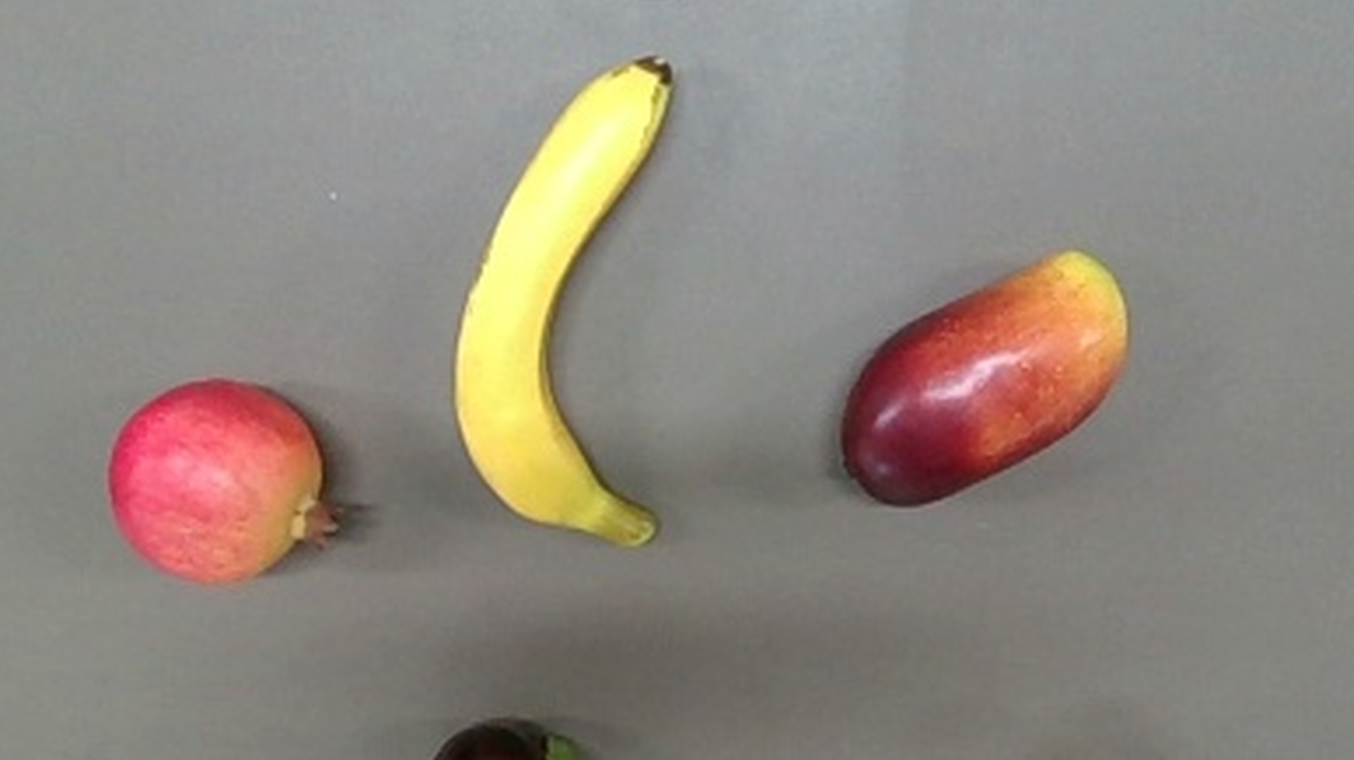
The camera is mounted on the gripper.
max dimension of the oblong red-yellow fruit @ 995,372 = 116 mm
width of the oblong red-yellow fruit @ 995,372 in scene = 63 mm
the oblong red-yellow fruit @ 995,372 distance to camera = 491 mm
